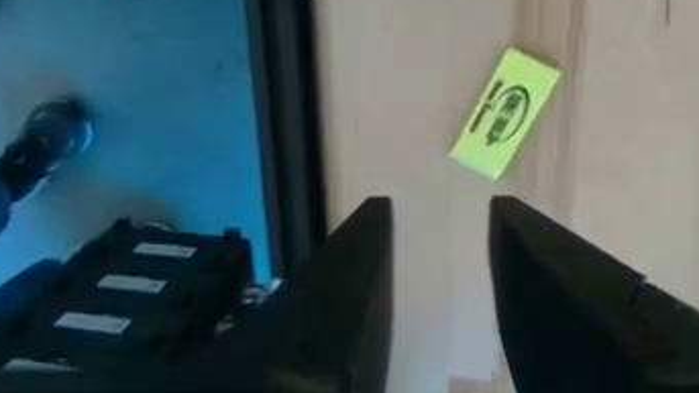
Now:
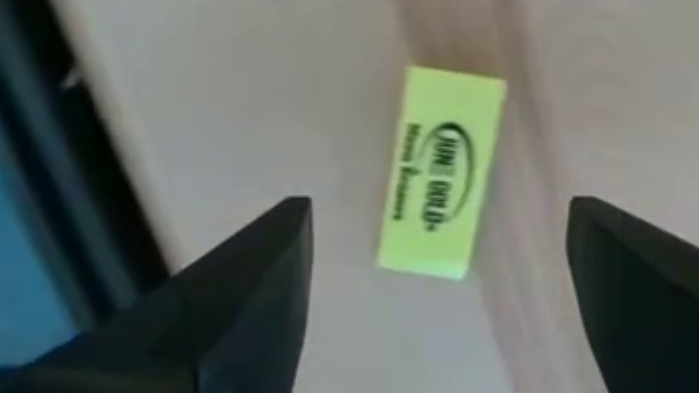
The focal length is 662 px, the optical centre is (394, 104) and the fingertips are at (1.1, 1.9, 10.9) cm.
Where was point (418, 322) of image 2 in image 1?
[461, 198]
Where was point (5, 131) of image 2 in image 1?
[260, 3]
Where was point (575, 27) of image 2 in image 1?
[611, 55]
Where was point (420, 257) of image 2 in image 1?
[477, 158]
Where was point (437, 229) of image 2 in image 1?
[492, 145]
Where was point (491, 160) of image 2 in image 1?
[537, 115]
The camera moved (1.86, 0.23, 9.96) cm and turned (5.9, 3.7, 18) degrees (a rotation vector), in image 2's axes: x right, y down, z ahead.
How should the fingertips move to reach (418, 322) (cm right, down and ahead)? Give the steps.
Same point in image 1: (461, 198)
Lens distortion: small
Without the rotation = (461, 198) rotated by (-5.9, -3.7, -18) degrees = (456, 248)
Disparity in y = 248 - 322 = -74 px
Pixels from centre = 248 - 104 = 144 px
Depth = (focal length · move down - pixels from centre · move ahead) / disparity = (662 · 0.23 - 144 · 9.96) / (-74) = (152.26 - 1434.24) / (-74) = -1281.98 / (-74) = 17.3 cm
Right of the camera = (x - centre x) · depth / focal length = (418 - 394) · 17.3 / 662 = 0.6 cm
Down from the camera = (y - centre y) · depth / focal length = (322 - 104) · 17.3 / 662 = 5.7 cm
From the fingertips = (right, down, depth) - fingertips = (0.6, 5.7, 17.3) - (1.1, 1.9, 10.9) = (-0.5, 3.8, 6.4) cm
Between the fingers? no
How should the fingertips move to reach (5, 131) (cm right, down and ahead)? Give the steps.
Same point in image 1: (260, 3)
Lens distortion: small
Without the rotation = (260, 3) rotated by (-5.9, -3.7, -18) degrees = (202, 123)
Disparity in x = 202 - 5 = 197 px
Pixels from centre = 202 - 394 = -192 px
Depth = (focal length · move right - pixels from centre · move ahead) / disparity = (662 · 1.86 - (-192) · 9.96) / 197 = (1231.32 - (-1912.32)) / 197 = 3143.64 / 197 = 16.0 cm
Right of the camera ≈ -9.6 cm
Down from the camera ≈ 0.7 cm
From the fingertips = (right, down, depth) - fingertips = (-9.6, 0.7, 16.0) - (1.1, 1.9, 10.9) = (-10.7, -1.2, 5.1) cm
Between the fingers? no
